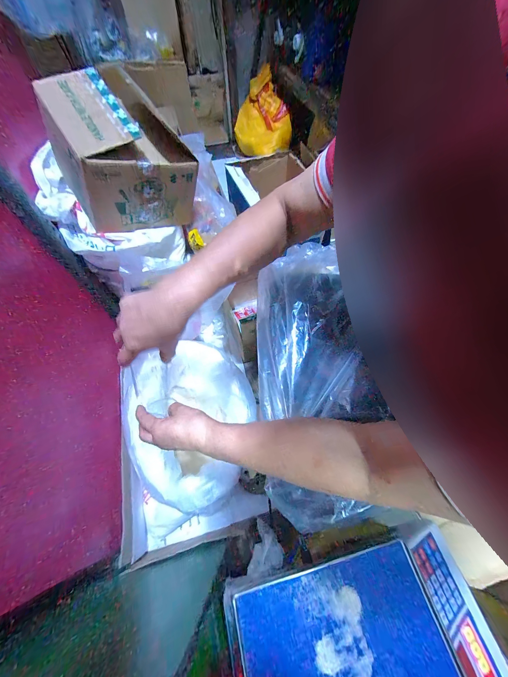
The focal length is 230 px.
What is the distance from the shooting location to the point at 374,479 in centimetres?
22.3

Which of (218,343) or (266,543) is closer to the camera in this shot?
(266,543)

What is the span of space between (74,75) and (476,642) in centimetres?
111.2

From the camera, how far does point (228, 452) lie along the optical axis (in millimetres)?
295

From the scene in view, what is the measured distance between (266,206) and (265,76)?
5.571 ft

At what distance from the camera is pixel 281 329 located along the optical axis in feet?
1.409

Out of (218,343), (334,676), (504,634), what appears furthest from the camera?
(218,343)

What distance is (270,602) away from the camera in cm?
27.5

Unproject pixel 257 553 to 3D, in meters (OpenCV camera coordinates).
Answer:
(0.005, 0.345, 0.373)

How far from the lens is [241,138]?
1.462 meters

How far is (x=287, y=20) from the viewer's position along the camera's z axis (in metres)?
1.170

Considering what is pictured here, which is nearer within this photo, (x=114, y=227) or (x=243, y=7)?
(x=114, y=227)

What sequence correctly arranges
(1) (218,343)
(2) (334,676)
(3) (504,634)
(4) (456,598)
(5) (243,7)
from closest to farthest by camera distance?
(2) (334,676) → (4) (456,598) → (3) (504,634) → (1) (218,343) → (5) (243,7)

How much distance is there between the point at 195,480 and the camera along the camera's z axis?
0.545 metres

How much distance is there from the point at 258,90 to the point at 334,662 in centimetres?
213.5

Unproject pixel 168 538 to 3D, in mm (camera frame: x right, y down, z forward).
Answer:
(-226, 526, 610)

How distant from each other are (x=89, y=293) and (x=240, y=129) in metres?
1.474

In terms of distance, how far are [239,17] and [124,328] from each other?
1.558 meters

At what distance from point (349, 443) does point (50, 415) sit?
67.2 centimetres

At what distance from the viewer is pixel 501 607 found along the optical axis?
0.460 metres

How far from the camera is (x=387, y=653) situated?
26.0 cm

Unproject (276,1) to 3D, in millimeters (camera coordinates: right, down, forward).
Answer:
(101, -1522, 1046)

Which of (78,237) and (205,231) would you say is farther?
(205,231)
